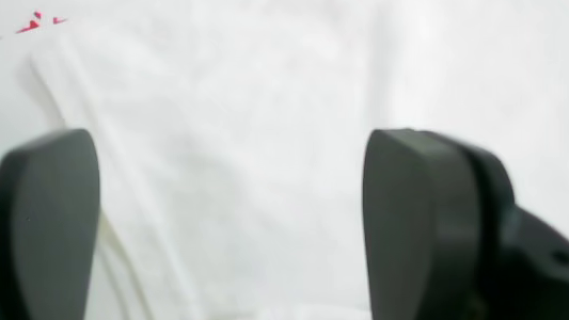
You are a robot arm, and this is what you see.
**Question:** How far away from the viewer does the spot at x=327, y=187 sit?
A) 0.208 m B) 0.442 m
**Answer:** A

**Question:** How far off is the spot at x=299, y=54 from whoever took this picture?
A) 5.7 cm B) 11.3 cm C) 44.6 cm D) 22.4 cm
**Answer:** D

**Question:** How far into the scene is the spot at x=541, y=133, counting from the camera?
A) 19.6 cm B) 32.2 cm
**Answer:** A

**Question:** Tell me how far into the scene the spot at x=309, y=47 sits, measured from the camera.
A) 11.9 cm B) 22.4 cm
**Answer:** B

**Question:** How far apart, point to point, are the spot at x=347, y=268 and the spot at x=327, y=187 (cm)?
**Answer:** 3.0 cm

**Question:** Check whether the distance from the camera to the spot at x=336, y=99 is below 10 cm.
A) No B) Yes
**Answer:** A

